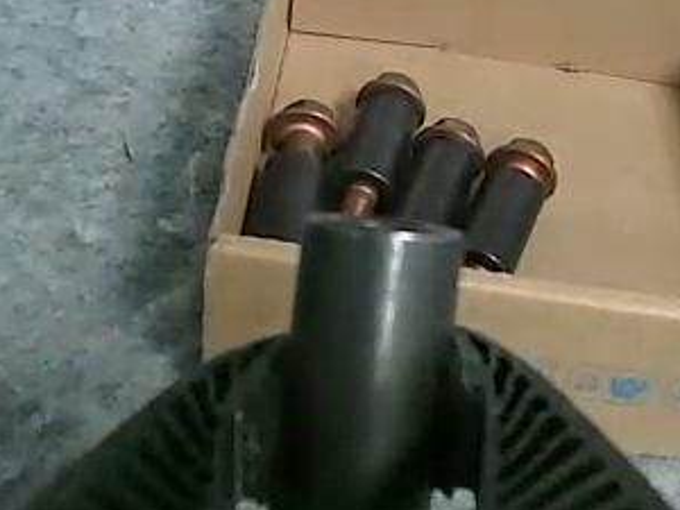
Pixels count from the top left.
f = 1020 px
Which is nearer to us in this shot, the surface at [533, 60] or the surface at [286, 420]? the surface at [286, 420]
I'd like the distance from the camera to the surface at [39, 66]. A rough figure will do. roughly 12 in
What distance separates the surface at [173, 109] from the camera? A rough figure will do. roughly 12 in
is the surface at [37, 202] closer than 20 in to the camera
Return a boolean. true
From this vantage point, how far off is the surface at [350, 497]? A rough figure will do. roughly 5 in
